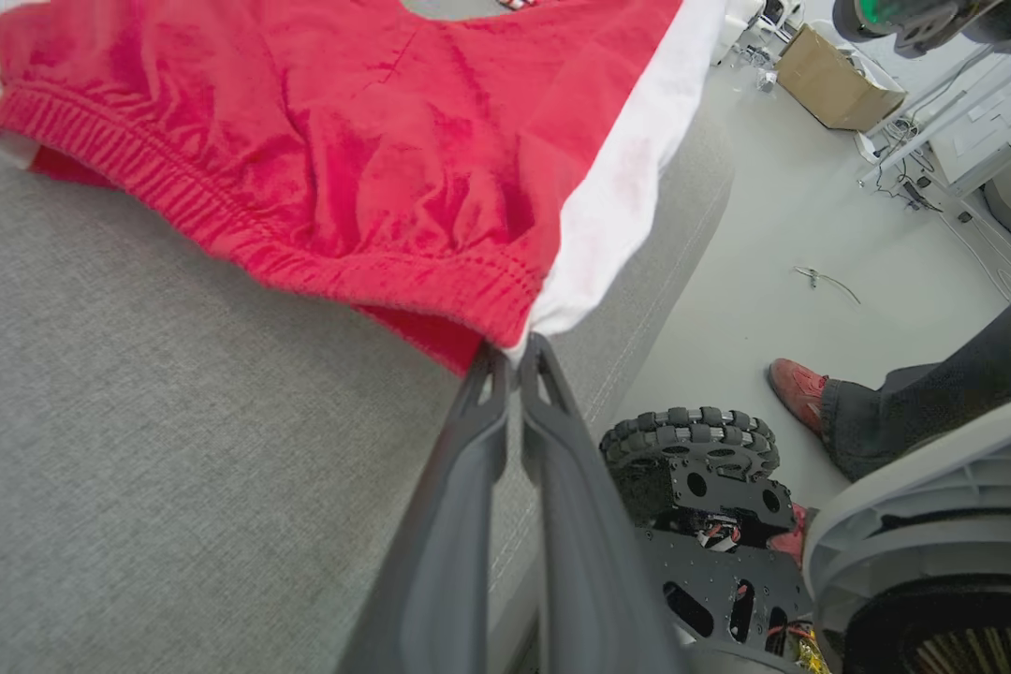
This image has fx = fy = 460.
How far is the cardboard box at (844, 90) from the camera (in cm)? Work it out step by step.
Actual size ≈ 50.5 cm
Edges: (788, 45), (880, 119)
Size in pixels = √((880 - 788)² + (119 - 45)²) = 118 px
Depth = focal length × actual size / size in pixels = 460 × 50.5 / 118 = 196.9 cm
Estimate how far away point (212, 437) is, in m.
0.144
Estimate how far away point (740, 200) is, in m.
1.216
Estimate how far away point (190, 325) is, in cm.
15.5
